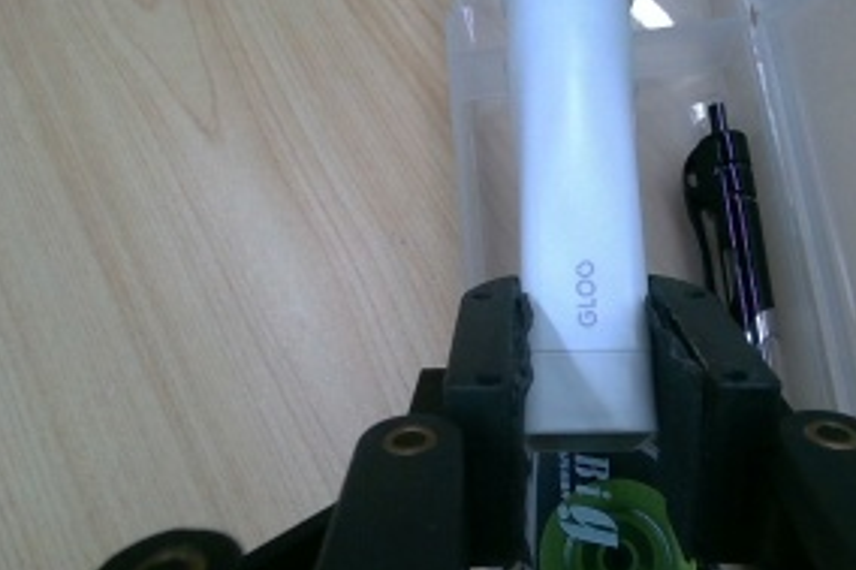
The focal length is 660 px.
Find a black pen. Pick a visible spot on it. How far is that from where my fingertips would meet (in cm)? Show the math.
Where the fingertips would meet: pixel (581, 321), depth ≈ 11.2 cm
Black pen: pixel (733, 215), depth ≈ 15.3 cm
Ahead = object depth - fingertip depth = 15.3 - 11.2 = 4.1 cm
Right of the fingertips ≈ 3.9 cm
Down from the fingertips ≈ -2.2 cm
Distance = sqrt(ahead^2 + right^2 + down^2) = sqrt(4.1^2 + 3.9^2 + (-2.2)^2) = 6.1 cm
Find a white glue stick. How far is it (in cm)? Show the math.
Position in the image: (580, 176)
Edges: (520, 197), (637, 191)
Span in the image = sqrt((637 - 520)^2 + (197 - 191)^2) = 117 px
Physical span ≈ 1.9 cm
Depth = focal length * physical span / span in the image = 660 * 1.9 / 117 = 10.7 cm
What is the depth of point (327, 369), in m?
0.159
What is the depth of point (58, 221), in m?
0.174
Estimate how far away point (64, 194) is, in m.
0.176
